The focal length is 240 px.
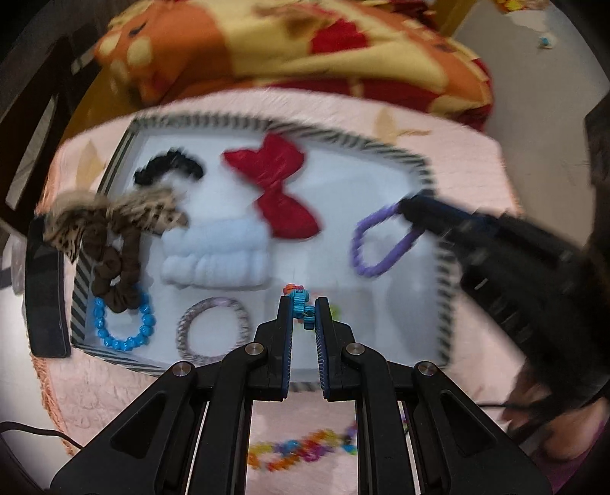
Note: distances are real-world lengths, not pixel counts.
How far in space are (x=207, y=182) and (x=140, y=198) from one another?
0.066m

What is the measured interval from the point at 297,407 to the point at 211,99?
0.309 metres

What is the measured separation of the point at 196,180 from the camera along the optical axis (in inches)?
7.81

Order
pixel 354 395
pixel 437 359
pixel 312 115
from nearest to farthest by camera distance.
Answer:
pixel 354 395 < pixel 437 359 < pixel 312 115

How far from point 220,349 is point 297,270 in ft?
0.300

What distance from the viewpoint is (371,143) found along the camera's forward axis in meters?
0.220

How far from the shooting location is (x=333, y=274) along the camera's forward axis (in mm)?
203

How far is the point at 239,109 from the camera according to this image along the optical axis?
0.210 metres

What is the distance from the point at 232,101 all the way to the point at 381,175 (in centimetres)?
18.4

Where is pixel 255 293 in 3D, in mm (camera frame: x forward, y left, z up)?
(184, 37, -35)

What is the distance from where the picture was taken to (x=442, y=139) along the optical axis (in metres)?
0.295

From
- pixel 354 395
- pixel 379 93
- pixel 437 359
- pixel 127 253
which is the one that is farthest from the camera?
pixel 379 93

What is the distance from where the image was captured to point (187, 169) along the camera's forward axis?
0.183m

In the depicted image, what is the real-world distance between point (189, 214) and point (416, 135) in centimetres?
30.9

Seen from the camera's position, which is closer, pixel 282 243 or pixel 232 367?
pixel 232 367

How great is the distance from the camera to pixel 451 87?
0.743 feet

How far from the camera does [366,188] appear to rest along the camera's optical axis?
0.237 meters

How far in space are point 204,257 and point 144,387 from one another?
130 mm

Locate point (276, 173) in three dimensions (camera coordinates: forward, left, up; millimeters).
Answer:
(198, 23, 67)

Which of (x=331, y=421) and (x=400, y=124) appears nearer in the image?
(x=331, y=421)

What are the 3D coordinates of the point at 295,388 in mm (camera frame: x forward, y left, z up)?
(142, 4, -96)

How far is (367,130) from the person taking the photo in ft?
0.847

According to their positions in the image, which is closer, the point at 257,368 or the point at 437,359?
the point at 257,368
